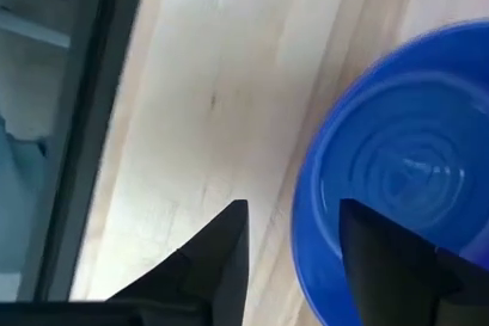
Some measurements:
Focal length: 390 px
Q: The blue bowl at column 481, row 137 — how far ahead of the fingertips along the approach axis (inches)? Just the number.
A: 2.3
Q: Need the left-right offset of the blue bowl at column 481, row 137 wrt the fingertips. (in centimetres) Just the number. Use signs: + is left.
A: -7.9
